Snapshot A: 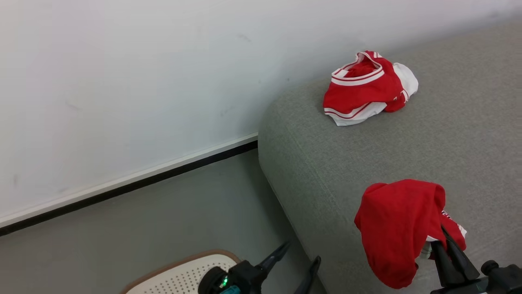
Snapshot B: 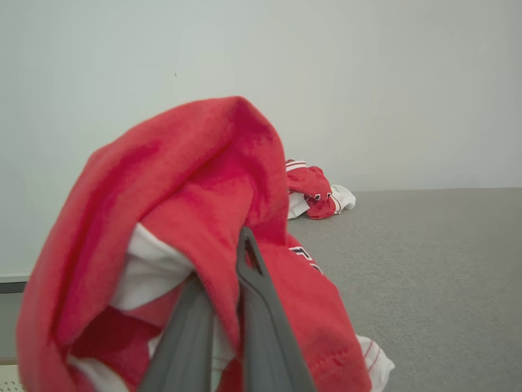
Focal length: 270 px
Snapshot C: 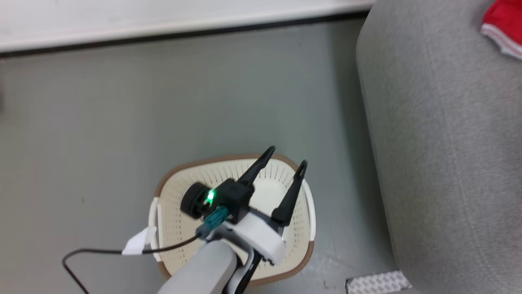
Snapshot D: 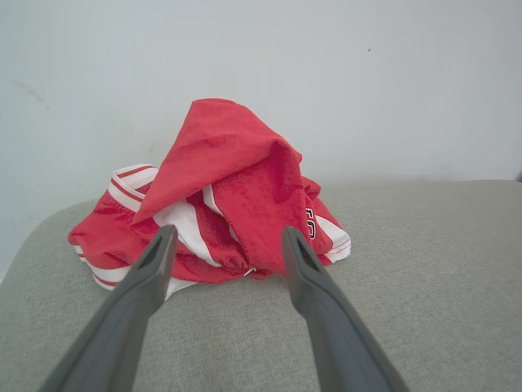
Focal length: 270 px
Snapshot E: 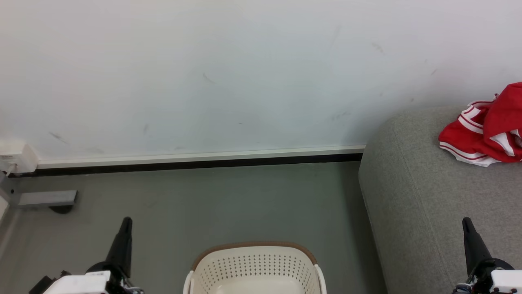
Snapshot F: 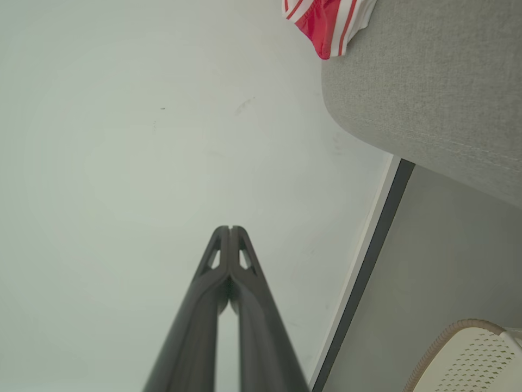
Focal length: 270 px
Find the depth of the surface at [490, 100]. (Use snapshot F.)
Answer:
It's 16.8 centimetres away.
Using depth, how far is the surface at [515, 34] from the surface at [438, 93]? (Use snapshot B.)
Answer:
27.4 centimetres or so.
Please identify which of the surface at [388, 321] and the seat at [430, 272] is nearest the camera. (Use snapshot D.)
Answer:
I'd say the surface at [388, 321].
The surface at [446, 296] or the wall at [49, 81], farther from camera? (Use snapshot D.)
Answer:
That would be the wall at [49, 81].
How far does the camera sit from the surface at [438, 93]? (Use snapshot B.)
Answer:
The camera is 79.3 centimetres from the surface at [438, 93].
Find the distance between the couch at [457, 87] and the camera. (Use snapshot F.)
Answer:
Roughly 18.9 centimetres.
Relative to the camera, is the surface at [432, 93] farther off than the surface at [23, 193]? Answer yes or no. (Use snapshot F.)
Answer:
No
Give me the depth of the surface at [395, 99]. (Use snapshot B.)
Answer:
Approximately 76.8 centimetres.
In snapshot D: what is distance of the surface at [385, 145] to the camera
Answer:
Approximately 60.3 centimetres.
